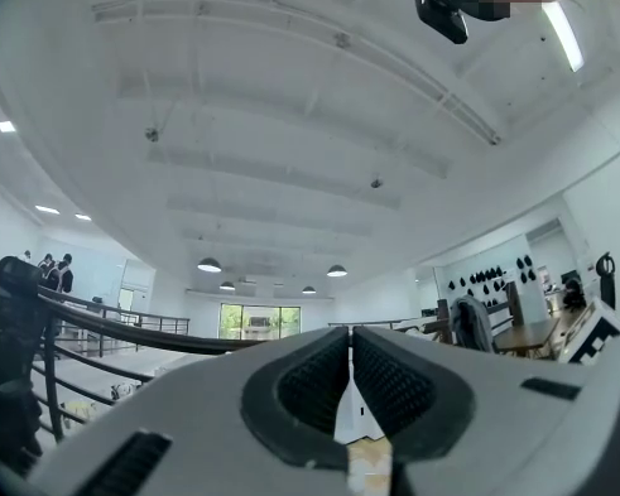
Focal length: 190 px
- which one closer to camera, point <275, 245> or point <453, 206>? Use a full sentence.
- For point <275, 245> versus point <453, 206>, closer to the camera is point <453, 206>.
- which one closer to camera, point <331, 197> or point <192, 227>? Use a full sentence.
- For point <331, 197> versus point <192, 227>, closer to the camera is point <331, 197>.
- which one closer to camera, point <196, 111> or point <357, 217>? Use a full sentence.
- For point <196, 111> versus point <357, 217>, closer to the camera is point <196, 111>.
